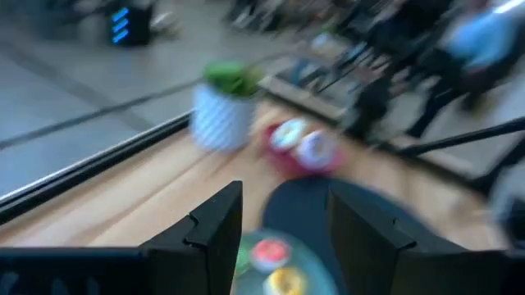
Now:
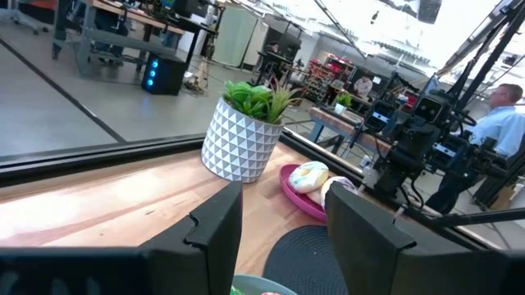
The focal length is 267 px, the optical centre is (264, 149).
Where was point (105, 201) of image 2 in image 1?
[129, 193]
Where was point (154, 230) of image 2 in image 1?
[173, 209]
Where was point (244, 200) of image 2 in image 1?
[238, 166]
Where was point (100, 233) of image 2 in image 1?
[136, 220]
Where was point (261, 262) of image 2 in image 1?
[259, 217]
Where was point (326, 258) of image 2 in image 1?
[308, 203]
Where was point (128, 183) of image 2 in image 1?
[141, 173]
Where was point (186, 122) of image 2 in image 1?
[167, 74]
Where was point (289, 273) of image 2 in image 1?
[280, 221]
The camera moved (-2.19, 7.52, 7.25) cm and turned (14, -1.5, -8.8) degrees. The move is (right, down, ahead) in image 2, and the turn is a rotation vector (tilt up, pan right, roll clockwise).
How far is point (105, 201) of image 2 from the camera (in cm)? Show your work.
In image 1: (129, 193)
Lens distortion: small
With the camera's turn undone = (129, 193) rotated by (-14, 1.5, 8.8) degrees = (119, 240)
Disparity in y = 240 − 201 = 39 px
Pixels from centre = 240 − 149 = 91 px
Depth = (focal length × move down − pixels from centre × move ahead) ÷ disparity = (267 × 7.52 − 91 × 7.25) ÷ 39 = (2007.84 − 659.75) ÷ 39 = 1348.09 ÷ 39 = 34.6 cm
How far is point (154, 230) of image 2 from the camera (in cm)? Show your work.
In image 1: (173, 209)
Lens distortion: small
With the camera's turn undone = (173, 209) rotated by (-14, 1.5, 8.8) degrees = (160, 266)
Disparity in y = 266 − 230 = 36 px
Pixels from centre = 266 − 149 = 117 px
Depth = (focal length × move down − pixels from centre × move ahead) ÷ disparity = (267 × 7.52 − 117 × 7.25) ÷ 36 = (2007.84 − 848.25) ÷ 36 = 1159.59 ÷ 36 = 32.2 cm
